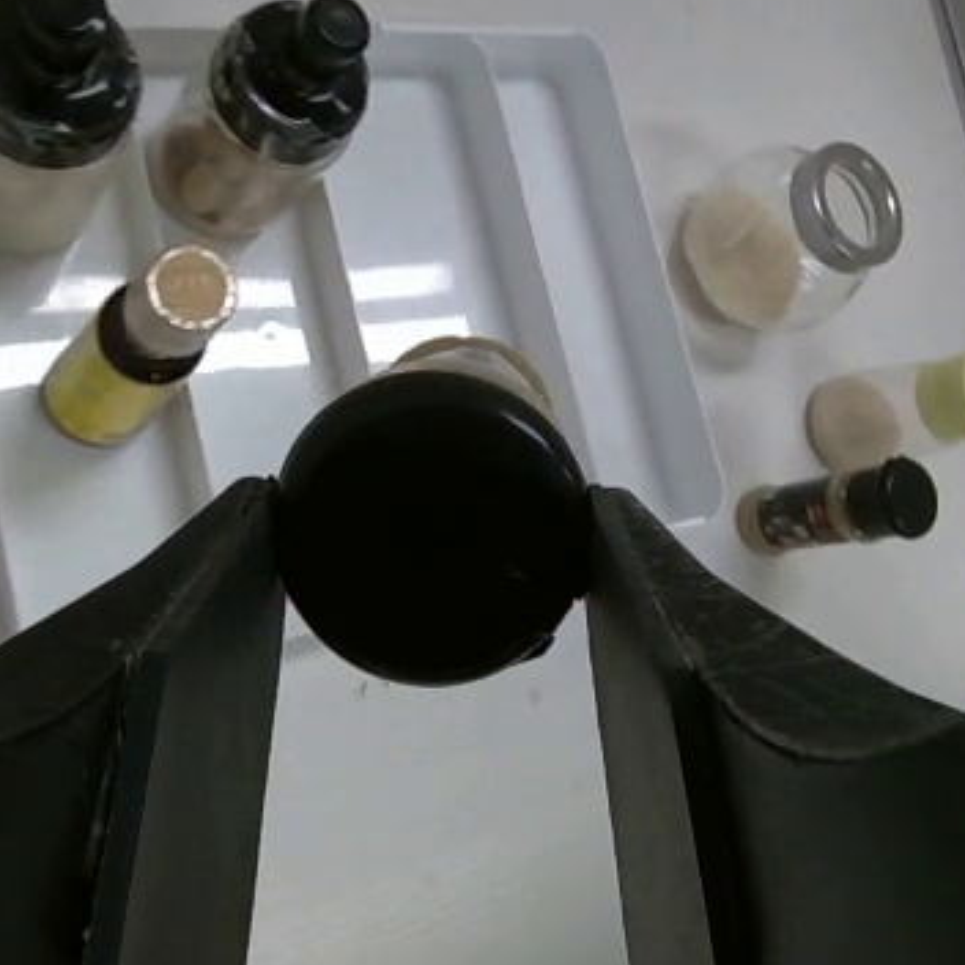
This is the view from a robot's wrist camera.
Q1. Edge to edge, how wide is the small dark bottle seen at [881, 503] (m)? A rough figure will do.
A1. 0.04 metres

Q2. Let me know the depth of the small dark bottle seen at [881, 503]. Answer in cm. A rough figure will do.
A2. 52 centimetres

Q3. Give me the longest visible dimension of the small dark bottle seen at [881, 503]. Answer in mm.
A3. 108 millimetres

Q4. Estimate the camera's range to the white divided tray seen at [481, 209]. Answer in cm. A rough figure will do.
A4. 55 centimetres

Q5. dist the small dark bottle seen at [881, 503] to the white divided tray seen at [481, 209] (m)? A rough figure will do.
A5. 0.25 metres

